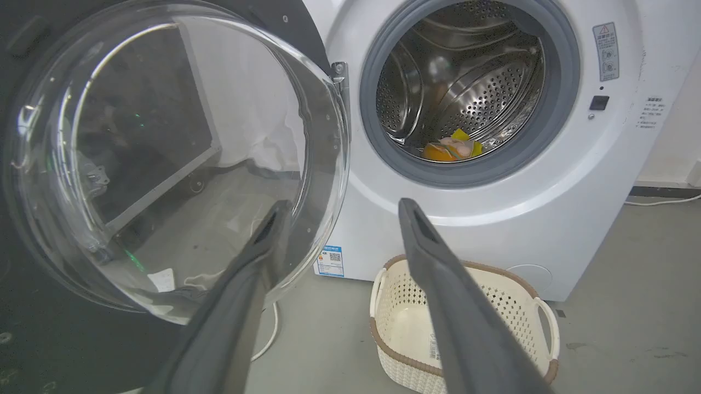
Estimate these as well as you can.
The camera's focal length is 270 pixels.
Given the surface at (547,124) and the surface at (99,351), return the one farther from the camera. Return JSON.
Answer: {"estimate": "surface at (547,124)"}
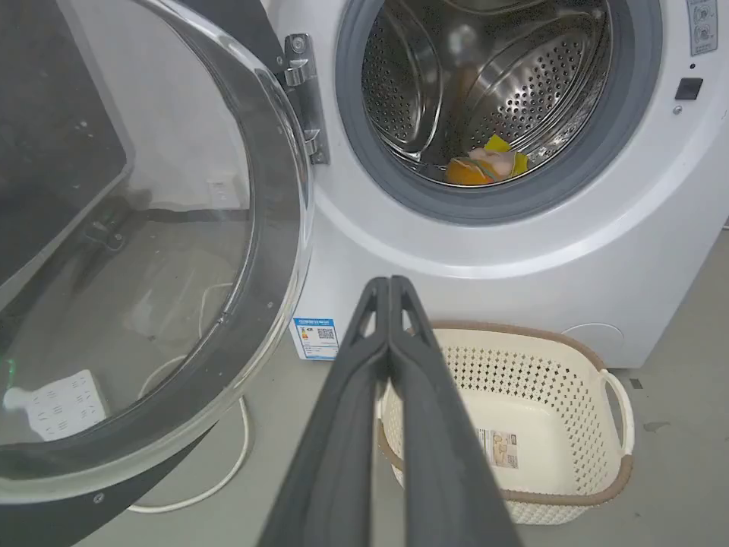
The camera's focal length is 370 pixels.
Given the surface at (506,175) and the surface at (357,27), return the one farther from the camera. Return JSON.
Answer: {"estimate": "surface at (506,175)"}
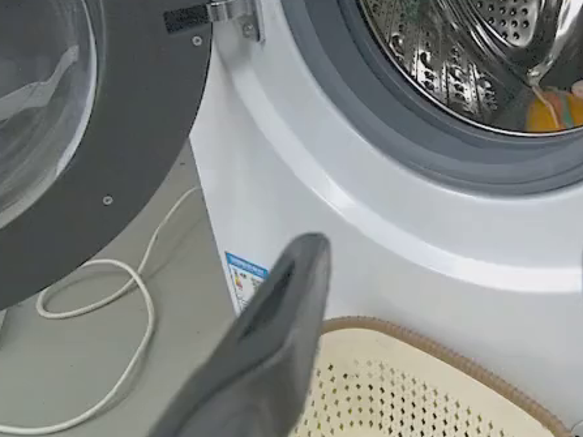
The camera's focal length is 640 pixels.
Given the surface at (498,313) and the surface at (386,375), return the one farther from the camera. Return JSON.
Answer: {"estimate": "surface at (386,375)"}
